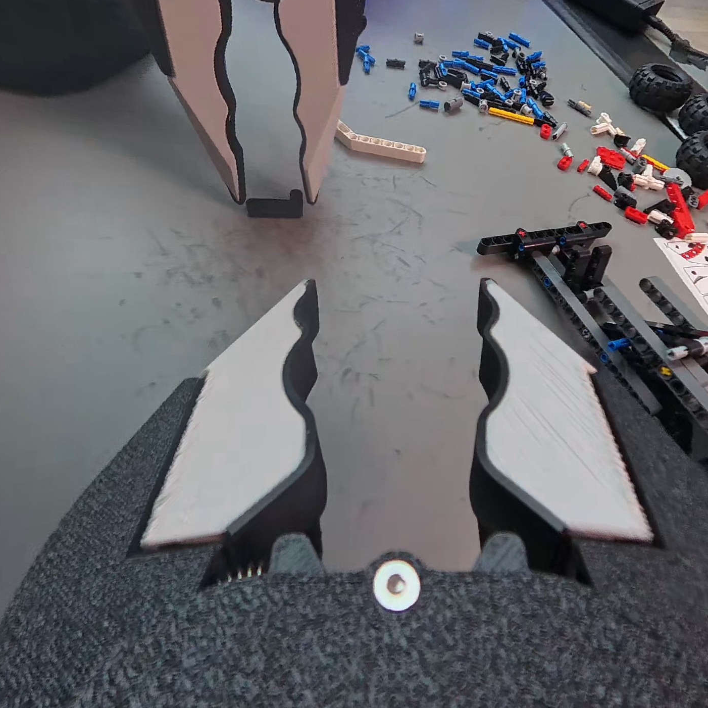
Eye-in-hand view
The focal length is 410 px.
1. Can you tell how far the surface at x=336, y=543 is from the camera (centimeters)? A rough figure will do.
17
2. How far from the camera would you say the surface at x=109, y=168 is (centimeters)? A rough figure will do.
24
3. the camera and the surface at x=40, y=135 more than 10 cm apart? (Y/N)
Y.
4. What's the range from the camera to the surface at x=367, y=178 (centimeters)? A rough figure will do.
26
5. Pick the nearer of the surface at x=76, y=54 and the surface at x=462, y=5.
surface at x=76, y=54
